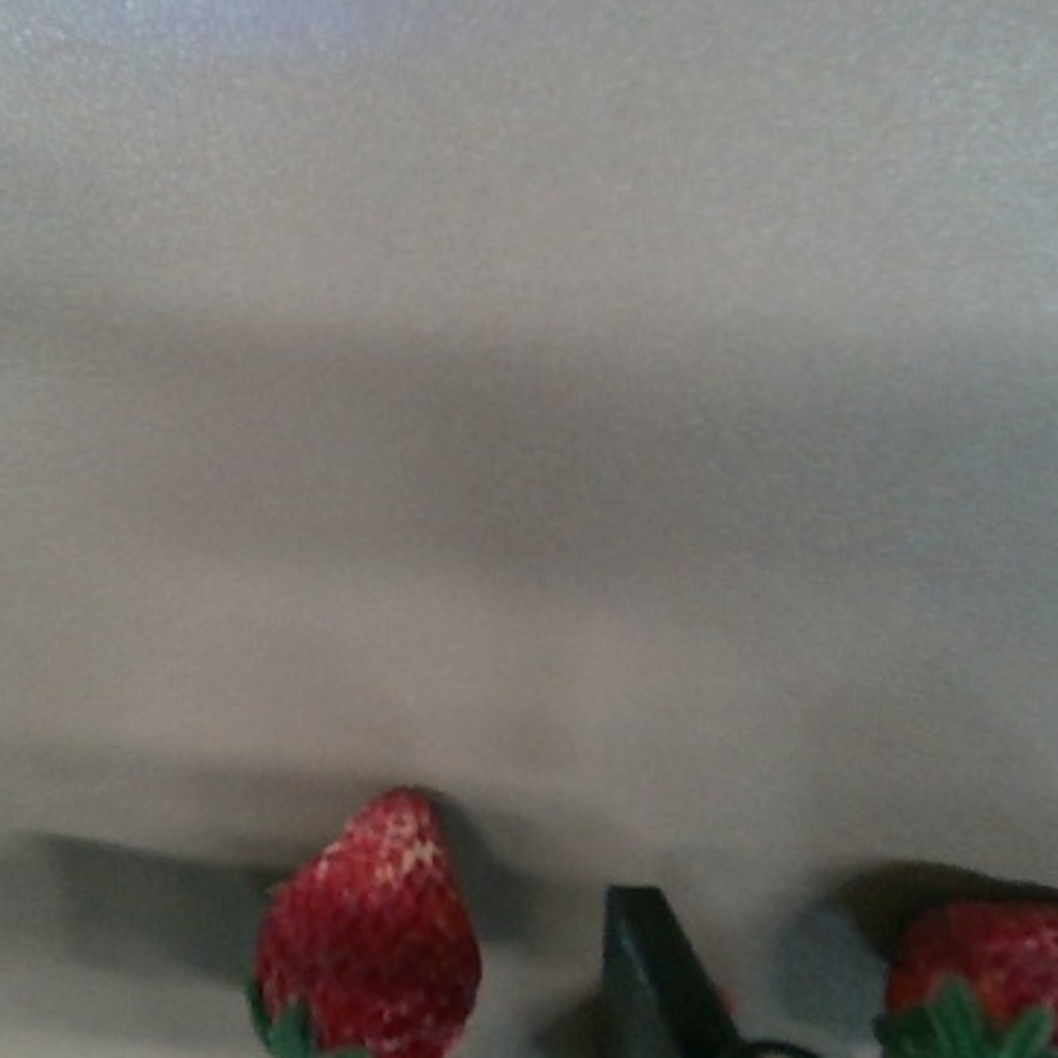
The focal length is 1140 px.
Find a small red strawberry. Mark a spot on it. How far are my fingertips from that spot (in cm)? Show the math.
Where the fingertips would meet: at (301, 916), depth ≈ 16.4 cm
Small red strawberry: at (363, 968), depth ≈ 13.9 cm
Ahead = object depth − fingertip depth = 13.9 − 16.4 = -2.5 cm
Right of the fingertips ≈ 0.9 cm
Down from the fingertips ≈ -0.2 cm
Distance = √(ahead² + right² + down²) = √((-2.5)² + 0.9² + (-0.2)²) = 2.7 cm
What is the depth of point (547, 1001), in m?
0.167
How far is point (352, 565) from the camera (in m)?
0.148
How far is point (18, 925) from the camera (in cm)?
16.6
